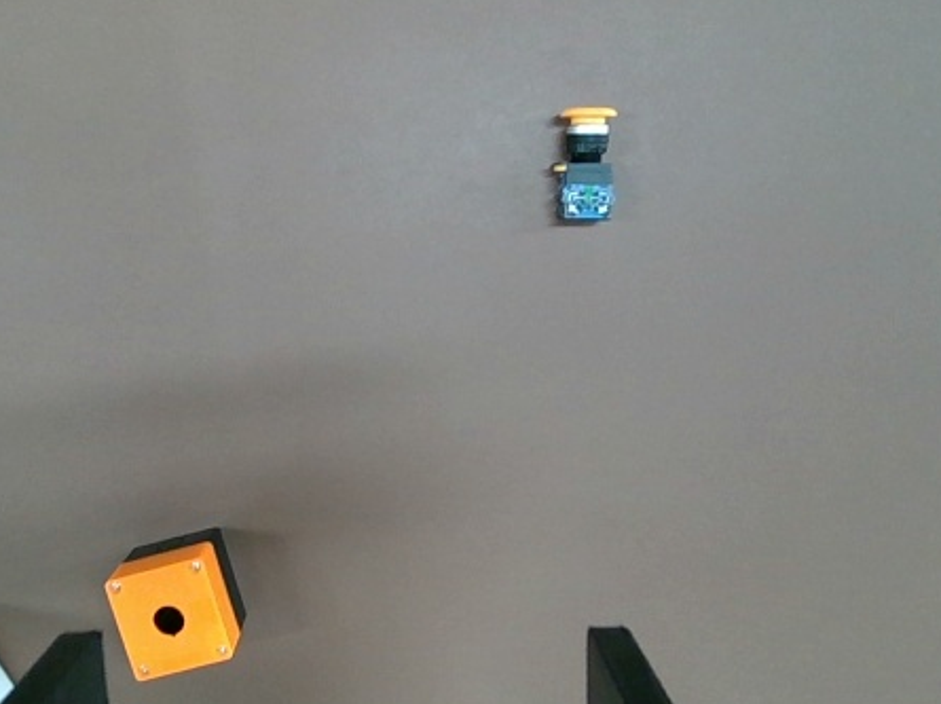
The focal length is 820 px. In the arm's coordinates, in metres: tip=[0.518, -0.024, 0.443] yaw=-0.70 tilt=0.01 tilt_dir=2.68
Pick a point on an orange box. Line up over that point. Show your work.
Orange box: pixel (176, 605)
Where the gripper would land: (387, 354)
Offset right in the picture ≈ -0.148 m
Offset up in the picture ≈ -0.165 m
Picture right, in the arm's axes = (cos(yaw), sin(yaw)) = (cos(-0.70), sin(-0.70)) = (0.765, -0.644)
Picture up, in the arm's axes = (-sin(yaw), cos(yaw)) = (0.644, 0.765)
Move = offset right * picture right + offset up * picture up = -0.148 * (0.765, -0.644) + (-0.165) * (0.644, 0.765) = (-0.219, -0.031) m
New position = tip + move = (0.518, -0.024) + (-0.219, -0.031) = (0.299, -0.055) m
Distance to move = sqrt((-0.219)^2 + (-0.031)^2) = 0.221 m
Lined up already (within 0.02 m)? 0.221 >= 0.02, so no
